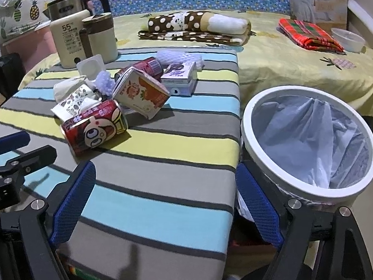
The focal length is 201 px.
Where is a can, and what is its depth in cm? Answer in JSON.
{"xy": [93, 129], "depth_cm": 24.6}
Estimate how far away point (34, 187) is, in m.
0.216
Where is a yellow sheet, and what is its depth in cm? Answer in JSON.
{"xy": [299, 67], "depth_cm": 55.7}
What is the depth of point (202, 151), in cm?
24.5
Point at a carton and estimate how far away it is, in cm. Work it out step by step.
Pixel: (140, 92)
Edges: (127, 107), (150, 75)
Size in pixels = √((150 - 127)² + (107 - 75)²) = 39 px
Physical size ≈ 5.8 cm
Depth = focal length × physical size / size in pixels = 201 × 5.8 / 39 = 29.9 cm
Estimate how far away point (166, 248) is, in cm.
15.1
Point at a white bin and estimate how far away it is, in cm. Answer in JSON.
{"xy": [310, 142], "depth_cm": 32.2}
